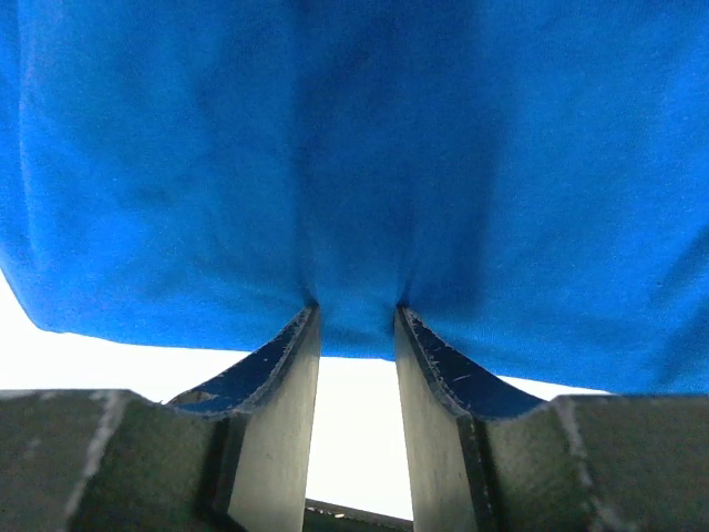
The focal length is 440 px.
In camera coordinates, the point at (93,324) has a depth of 171 millimetres.
The actual distance between the point at (142,283) and the point at (93,324) is close to 33 millimetres.
The segment joining the point at (202,125) and the point at (401,253) has a length of 72 millimetres.
Between the point at (647,60) and the point at (142,283), the greater distance from the camera belongs to the point at (142,283).
Looking through the camera, the point at (202,125) is about 128 millimetres away.
Relative to the camera, the point at (109,241) sits at a depth of 155 millimetres.
